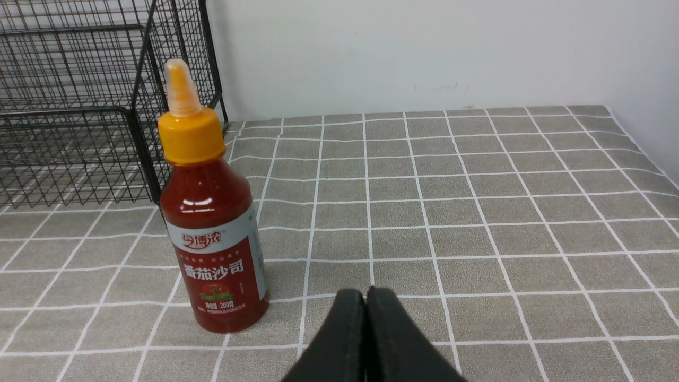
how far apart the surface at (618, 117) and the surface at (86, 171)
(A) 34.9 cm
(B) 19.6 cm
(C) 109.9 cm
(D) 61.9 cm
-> (D) 61.9 cm
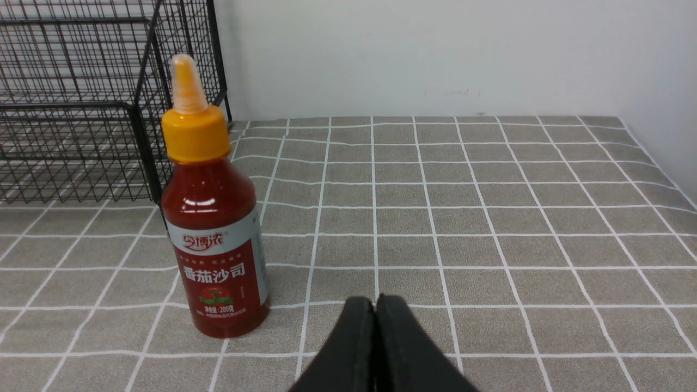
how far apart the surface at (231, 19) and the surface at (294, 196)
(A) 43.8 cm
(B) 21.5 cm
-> (B) 21.5 cm
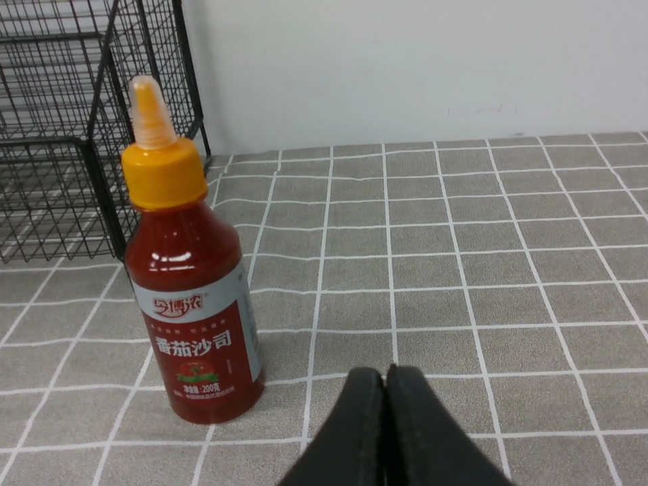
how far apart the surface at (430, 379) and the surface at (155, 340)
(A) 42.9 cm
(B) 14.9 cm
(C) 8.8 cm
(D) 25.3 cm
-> (B) 14.9 cm
